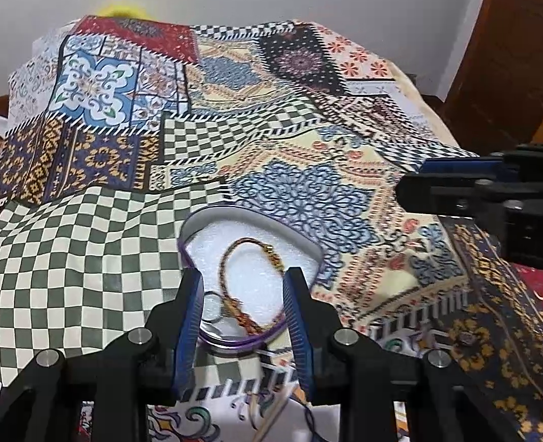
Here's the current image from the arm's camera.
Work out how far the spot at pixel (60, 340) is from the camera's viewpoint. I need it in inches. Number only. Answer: 6.4
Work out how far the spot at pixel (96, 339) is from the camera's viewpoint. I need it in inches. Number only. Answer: 6.7
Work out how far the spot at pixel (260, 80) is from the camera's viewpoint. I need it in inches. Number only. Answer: 20.6
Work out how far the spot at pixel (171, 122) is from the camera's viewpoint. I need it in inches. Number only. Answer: 15.5
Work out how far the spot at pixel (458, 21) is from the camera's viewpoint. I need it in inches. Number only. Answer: 59.0
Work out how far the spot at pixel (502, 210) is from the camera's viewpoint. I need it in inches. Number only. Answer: 3.1
